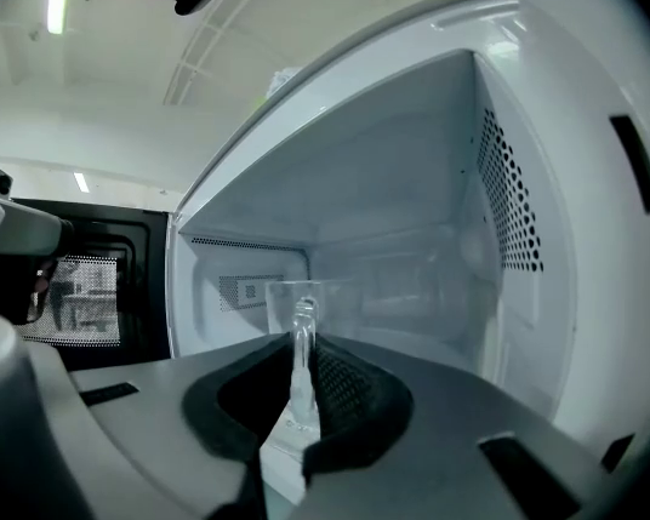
<question>How long would a straight line from the point at <192, 104> to the point at <171, 123> be? (in cm) Just the number.</question>
<answer>46</answer>
<question>Tell me how far it is between the point at <229, 78> and the point at <176, 153>. (in cm) Just the number.</question>
<answer>128</answer>
<question>I'm wondering how far the point at <244, 102> is from the point at <160, 104>. (in cm) Just the number.</question>
<answer>125</answer>
